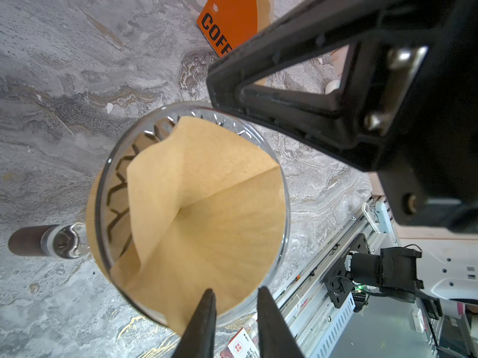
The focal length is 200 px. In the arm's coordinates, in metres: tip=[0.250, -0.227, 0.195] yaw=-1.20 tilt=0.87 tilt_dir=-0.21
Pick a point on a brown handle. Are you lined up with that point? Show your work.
Brown handle: pixel (25, 237)
Spot straight below the gripper: (223, 295)
Gap right in the image ≈ -0.101 m
Gap up in the image ≈ 0.028 m
Image right, in the arm's axes = (cos(yaw), sin(yaw)) = (cos(-1.20), sin(-1.20)) = (0.362, -0.932)
Image up, in the arm's axes = (-sin(yaw), cos(yaw)) = (0.932, 0.362)
Move = gap right × image right + gap up × image up = -0.101 × (0.362, -0.932) + 0.028 × (0.932, 0.362) = (-0.010, 0.104) m
New position = tip + move = (0.250, -0.227) + (-0.010, 0.104) = (0.240, -0.123) m
Length of the move = √((-0.010)² + 0.104²) = 0.104 m
Lined up (within 0.02 m)? 0.104 ≥ 0.02, so no
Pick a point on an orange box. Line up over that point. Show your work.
Orange box: pixel (230, 20)
Spot straight below the gripper: (223, 295)
Gap right in the image ≈ 0.074 m
Gap up in the image ≈ 0.328 m
Image right, in the arm's axes = (cos(yaw), sin(yaw)) = (cos(-1.20), sin(-1.20)) = (0.362, -0.932)
Image up, in the arm's axes = (-sin(yaw), cos(yaw)) = (0.932, 0.362)
Move = gap right × image right + gap up × image up = 0.074 × (0.362, -0.932) + 0.328 × (0.932, 0.362) = (0.332, 0.050) m
New position = tip + move = (0.250, -0.227) + (0.332, 0.050) = (0.582, -0.177) m
Length of the move = √(0.332² + 0.050²) = 0.336 m
Lined up to begin with (within 0.02 m)? 0.336 ≥ 0.02, so no
